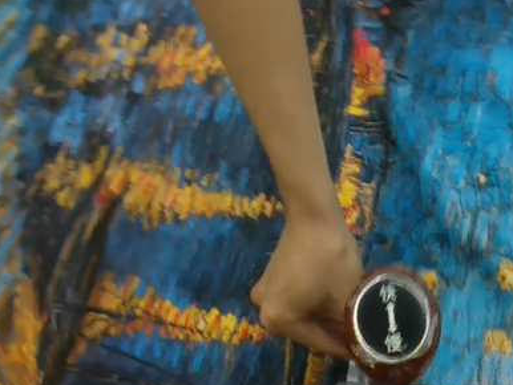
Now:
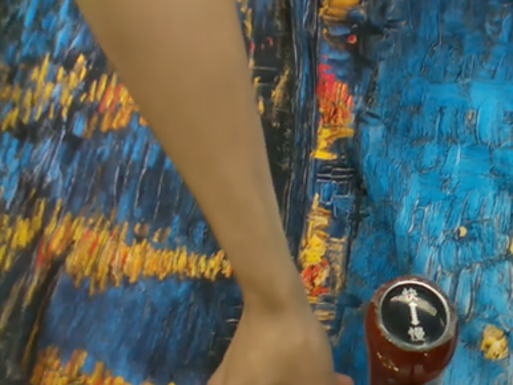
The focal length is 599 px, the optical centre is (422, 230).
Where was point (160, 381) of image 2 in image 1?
[204, 306]
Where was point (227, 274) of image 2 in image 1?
[268, 213]
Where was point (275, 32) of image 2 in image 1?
[316, 4]
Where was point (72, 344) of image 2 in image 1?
[126, 271]
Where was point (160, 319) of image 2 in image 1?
[205, 252]
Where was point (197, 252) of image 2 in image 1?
[241, 195]
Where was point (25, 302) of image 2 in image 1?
[86, 236]
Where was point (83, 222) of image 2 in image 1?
[139, 166]
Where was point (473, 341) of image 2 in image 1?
[490, 274]
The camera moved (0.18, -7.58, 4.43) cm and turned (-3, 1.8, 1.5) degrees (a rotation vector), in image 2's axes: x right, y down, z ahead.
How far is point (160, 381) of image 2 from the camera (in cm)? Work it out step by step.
Same point in image 1: (204, 306)
Lens distortion: small
Without the rotation = (204, 306) rotated by (3, -1.8, -1.5) degrees = (185, 281)
Parallax in y = 281 - 381 = -100 px
Pixels from centre = 281 - 230 = 51 px
Depth = (focal length × move down - pixels from centre × move ahead) / parallax = (599 × (-7.58) - 51 × 4.43) / (-100) = (-4540.42 - 225.93) / (-100) = -4766.35 / (-100) = 47.7 cm
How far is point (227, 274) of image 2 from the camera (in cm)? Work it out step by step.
Same point in image 1: (268, 213)
Lens distortion: small
Without the rotation = (268, 213) rotated by (3, -1.8, -1.5) degrees = (247, 186)
Parallax in y = 186 - 274 = -88 px
Pixels from centre = 186 - 230 = -44 px
Depth = (focal length × move down - pixels from centre × move ahead) / parallax = (599 × (-7.58) - (-44) × 4.43) / (-88) = (-4540.42 - (-194.92)) / (-88) = -4345.5 / (-88) = 49.4 cm
